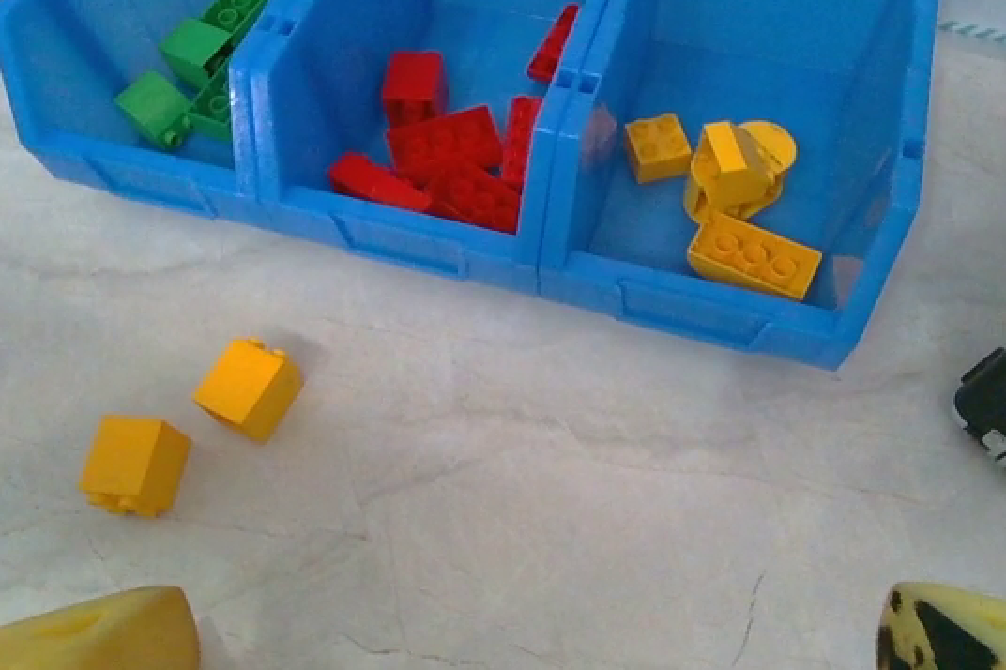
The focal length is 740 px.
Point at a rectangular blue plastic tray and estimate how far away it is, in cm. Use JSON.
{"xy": [721, 316], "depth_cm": 35.2}
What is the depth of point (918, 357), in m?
0.388
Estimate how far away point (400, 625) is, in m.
0.342
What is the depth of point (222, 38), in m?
0.468
